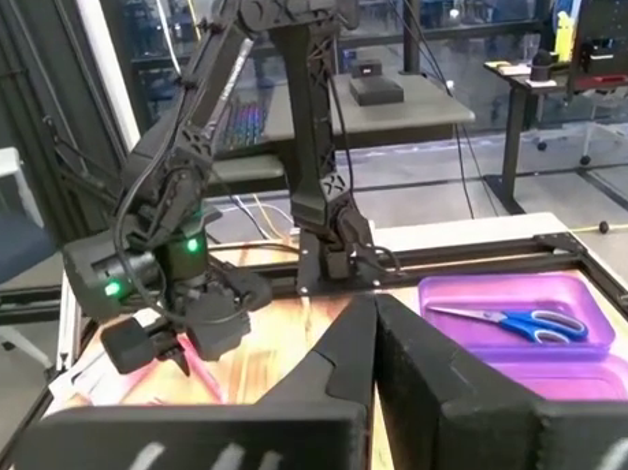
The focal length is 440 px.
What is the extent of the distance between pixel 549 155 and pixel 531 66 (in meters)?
1.343

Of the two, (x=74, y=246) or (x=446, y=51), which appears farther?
(x=446, y=51)

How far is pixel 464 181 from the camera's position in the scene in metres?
2.939

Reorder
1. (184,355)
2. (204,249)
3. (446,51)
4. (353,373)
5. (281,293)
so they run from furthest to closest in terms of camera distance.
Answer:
(446,51) > (281,293) > (184,355) > (204,249) > (353,373)

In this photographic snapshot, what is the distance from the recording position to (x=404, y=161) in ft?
11.268

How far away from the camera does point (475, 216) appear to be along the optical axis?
8.443 ft

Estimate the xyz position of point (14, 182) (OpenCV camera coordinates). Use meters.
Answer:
(-1.151, -0.203, 1.748)

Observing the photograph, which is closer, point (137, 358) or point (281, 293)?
point (137, 358)

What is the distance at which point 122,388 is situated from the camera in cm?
53.5

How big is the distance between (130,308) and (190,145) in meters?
0.151

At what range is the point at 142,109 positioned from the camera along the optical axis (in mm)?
3468

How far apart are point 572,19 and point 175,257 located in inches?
100.46

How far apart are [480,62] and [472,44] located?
150 mm

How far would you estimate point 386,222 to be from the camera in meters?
2.586

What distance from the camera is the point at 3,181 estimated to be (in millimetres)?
1778

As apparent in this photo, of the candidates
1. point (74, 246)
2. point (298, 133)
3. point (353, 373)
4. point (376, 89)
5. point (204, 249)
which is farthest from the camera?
point (376, 89)

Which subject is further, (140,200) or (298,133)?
(298,133)

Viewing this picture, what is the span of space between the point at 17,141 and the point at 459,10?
3408 millimetres

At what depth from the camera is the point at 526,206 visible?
2604 mm

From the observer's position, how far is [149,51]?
11.024 ft

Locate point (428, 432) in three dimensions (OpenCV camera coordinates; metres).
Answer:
(0.016, 0.028, 0.062)

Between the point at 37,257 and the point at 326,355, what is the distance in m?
1.877

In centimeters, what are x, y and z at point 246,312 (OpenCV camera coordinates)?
(-6.9, 8.0, 46.5)
